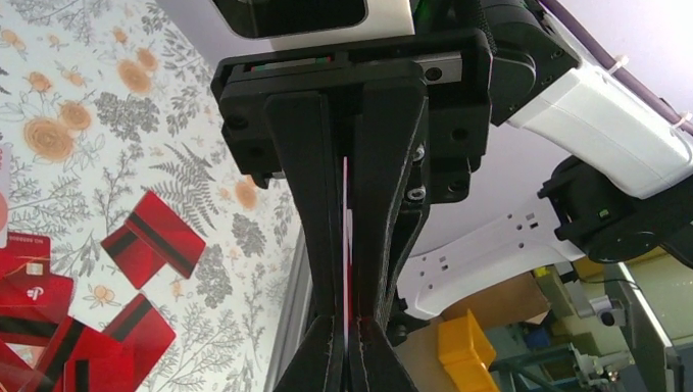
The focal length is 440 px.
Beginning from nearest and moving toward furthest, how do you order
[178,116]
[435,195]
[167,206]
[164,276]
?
[435,195]
[164,276]
[167,206]
[178,116]

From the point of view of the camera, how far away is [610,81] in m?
0.264

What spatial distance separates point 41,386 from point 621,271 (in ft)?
3.132

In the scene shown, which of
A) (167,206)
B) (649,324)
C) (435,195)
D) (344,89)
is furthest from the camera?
(649,324)

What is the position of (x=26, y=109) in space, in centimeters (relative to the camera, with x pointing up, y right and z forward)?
(7.3, -27.0, 36.1)

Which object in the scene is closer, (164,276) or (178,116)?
(164,276)

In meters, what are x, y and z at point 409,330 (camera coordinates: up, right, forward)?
(-0.159, 0.075, 0.531)

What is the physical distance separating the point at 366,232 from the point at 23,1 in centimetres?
45.4

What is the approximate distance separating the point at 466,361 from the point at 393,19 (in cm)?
87.2

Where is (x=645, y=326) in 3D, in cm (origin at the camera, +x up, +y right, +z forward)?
(-22.1, 51.0, 76.4)

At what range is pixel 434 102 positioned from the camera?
0.163 meters

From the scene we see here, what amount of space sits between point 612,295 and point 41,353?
3.117ft

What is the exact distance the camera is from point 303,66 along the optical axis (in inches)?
6.01

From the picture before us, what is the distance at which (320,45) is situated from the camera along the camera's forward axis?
0.160 meters

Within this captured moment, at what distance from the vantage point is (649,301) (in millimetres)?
776

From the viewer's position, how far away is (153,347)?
380mm

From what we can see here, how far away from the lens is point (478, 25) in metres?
0.208

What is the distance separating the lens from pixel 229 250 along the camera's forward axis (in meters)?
0.515

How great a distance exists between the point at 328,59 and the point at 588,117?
0.656 feet

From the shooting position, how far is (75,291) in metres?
0.341

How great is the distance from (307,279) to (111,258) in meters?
0.303

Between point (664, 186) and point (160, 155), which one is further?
point (160, 155)

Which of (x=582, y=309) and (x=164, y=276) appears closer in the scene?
(x=164, y=276)
